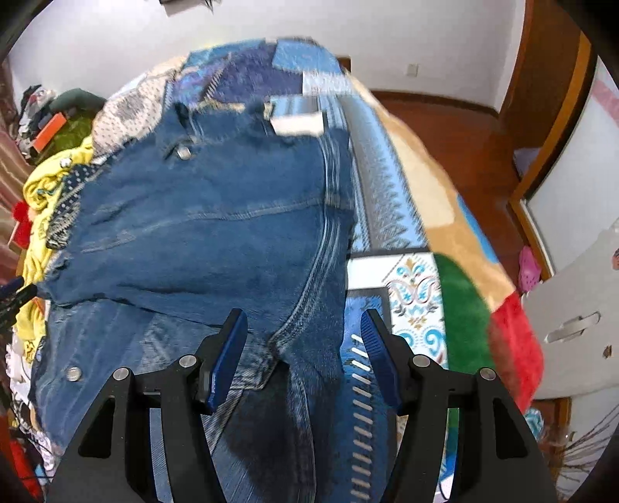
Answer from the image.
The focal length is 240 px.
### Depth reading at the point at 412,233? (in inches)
8.0 inches.

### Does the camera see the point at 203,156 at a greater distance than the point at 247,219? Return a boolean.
True

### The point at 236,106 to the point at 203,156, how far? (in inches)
8.5 inches.

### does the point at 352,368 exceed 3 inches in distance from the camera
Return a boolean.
True

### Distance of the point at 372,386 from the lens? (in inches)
5.8 inches.

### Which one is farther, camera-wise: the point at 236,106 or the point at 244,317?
The point at 236,106.

